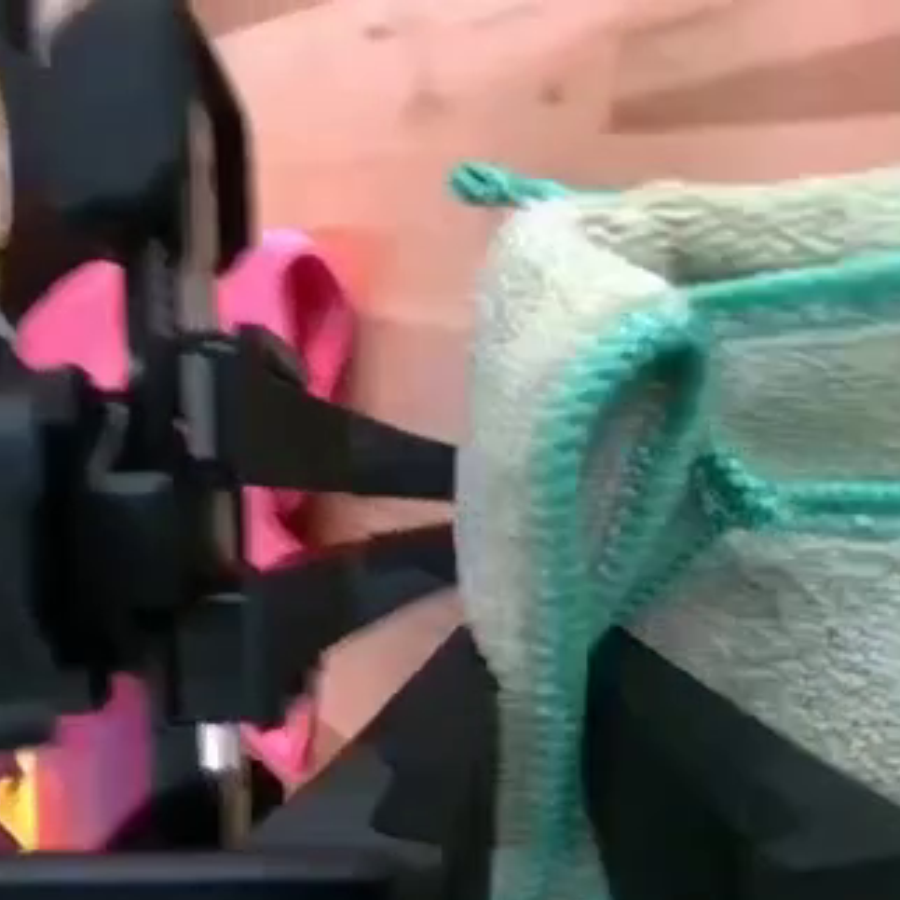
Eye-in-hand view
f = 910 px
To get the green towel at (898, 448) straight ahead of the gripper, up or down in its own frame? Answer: Up.
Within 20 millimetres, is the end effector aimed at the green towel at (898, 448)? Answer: No.
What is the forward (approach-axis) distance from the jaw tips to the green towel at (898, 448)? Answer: ~0.013 metres.
